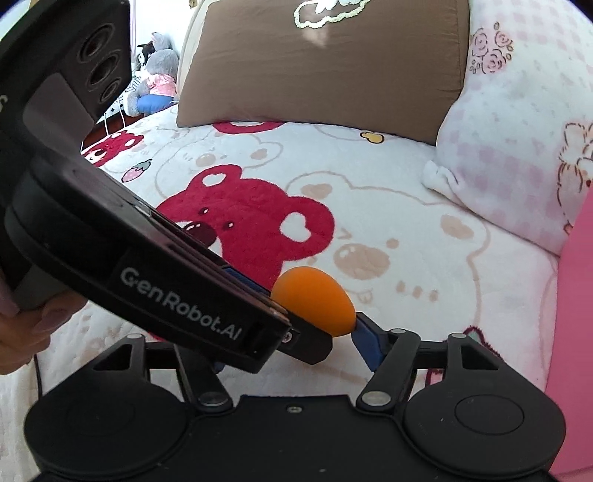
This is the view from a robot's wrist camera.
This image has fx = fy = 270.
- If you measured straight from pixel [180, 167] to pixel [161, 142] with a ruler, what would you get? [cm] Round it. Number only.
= 19
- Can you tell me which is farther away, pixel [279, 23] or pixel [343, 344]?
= pixel [279, 23]
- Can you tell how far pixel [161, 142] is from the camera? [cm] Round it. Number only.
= 53
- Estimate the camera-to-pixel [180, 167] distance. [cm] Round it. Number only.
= 41
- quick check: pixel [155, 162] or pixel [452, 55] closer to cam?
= pixel [452, 55]
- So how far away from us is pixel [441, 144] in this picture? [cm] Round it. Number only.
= 26
